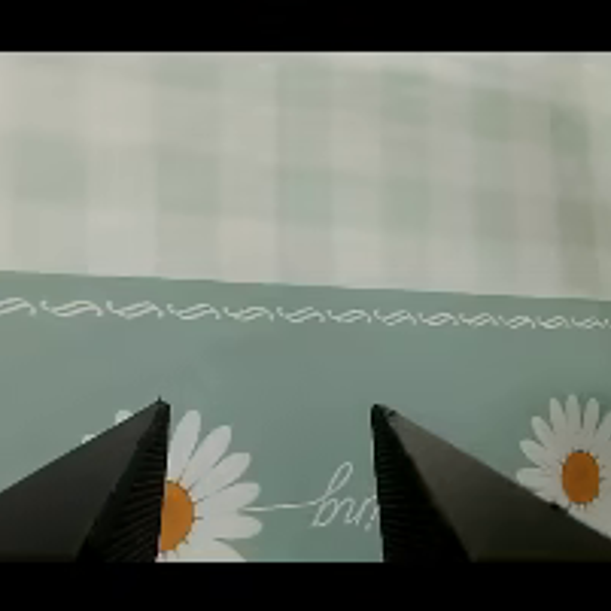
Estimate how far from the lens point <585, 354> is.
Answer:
55 centimetres
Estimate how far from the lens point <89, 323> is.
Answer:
39 centimetres
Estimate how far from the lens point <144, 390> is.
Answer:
40 centimetres
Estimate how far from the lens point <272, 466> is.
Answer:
42 centimetres
